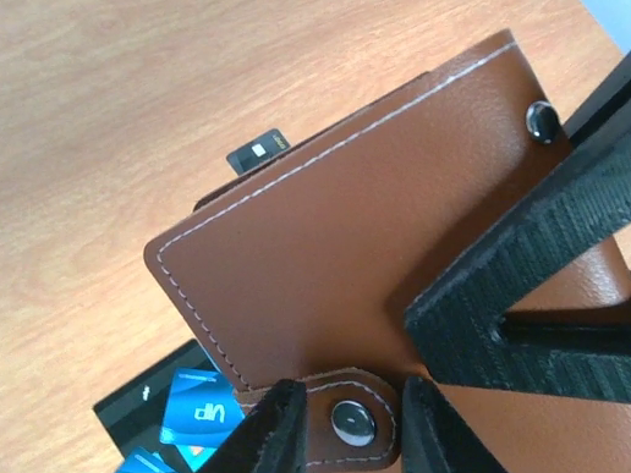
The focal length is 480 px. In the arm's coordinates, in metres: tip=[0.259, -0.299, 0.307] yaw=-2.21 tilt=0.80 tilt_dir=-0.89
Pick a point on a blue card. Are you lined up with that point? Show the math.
Blue card: pixel (203, 413)
Going straight down, the gripper lands at: (353, 405)
Gap right in the image ≈ -0.038 m
Gap up in the image ≈ -0.014 m
Image right, in the arm's axes = (cos(yaw), sin(yaw)) = (cos(-2.21), sin(-2.21)) = (-0.597, -0.803)
Image up, in the arm's axes = (-sin(yaw), cos(yaw)) = (0.803, -0.597)
Move = gap right × image right + gap up × image up = -0.038 × (-0.597, -0.803) + (-0.014) × (0.803, -0.597) = (0.011, 0.039) m
Target = tip + move = (0.259, -0.299) + (0.011, 0.039) = (0.270, -0.260) m
Length of the move = √(0.011² + 0.039²) = 0.041 m
Lined up (within 0.02 m)? 0.041 ≥ 0.02, so no
